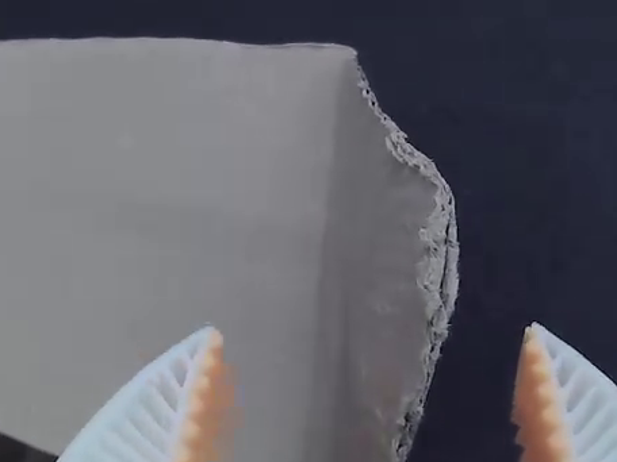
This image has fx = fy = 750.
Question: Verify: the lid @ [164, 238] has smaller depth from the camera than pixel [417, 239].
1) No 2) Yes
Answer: 1

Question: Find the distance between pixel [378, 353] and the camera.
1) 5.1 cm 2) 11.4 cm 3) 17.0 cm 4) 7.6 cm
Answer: 2

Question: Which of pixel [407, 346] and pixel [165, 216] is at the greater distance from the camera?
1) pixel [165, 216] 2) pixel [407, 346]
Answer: 1

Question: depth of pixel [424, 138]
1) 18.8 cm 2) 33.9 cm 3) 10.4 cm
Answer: 2

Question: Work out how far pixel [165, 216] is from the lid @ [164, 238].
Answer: 0.6 cm

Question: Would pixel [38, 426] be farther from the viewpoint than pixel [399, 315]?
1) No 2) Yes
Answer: 2

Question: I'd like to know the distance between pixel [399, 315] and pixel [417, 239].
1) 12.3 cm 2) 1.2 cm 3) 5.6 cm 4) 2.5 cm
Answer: 2

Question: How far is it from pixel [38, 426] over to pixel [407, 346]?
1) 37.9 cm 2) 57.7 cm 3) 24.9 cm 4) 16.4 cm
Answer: 4

